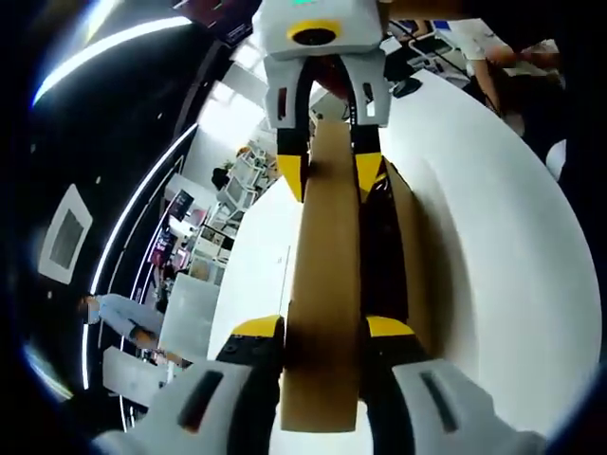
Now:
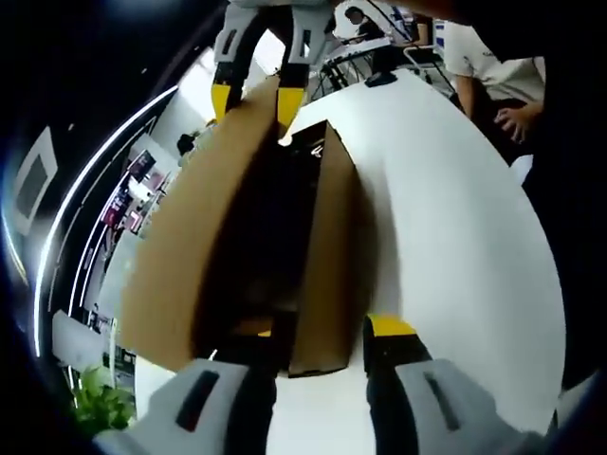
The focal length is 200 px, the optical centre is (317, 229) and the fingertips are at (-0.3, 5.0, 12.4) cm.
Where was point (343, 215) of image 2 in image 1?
[415, 241]
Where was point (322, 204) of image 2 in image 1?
[405, 241]
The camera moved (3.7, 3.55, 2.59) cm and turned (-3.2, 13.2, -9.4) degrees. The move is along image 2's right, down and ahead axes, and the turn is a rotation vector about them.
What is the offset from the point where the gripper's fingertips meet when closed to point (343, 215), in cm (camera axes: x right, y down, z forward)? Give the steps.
Same point in image 1: (415, 241)
Lens distortion: too large to triangulate
Depth ≈ 22.0 cm
Right of the camera = (x − centre x) × depth ÷ focal length = (343 − 317) × 22.0 ÷ 200 = 2.9 cm
Down from the camera = (y − centre y) × depth ÷ focal length = (215 − 229) × 22.0 ÷ 200 = -1.5 cm
From the fingertips = (right, down, depth) − fingertips = (2.9, -1.5, 22.0) − (-0.3, 5.0, 12.4) = (3.2, -6.5, 9.6) cm
Would the fingertips close on that exact spot? no
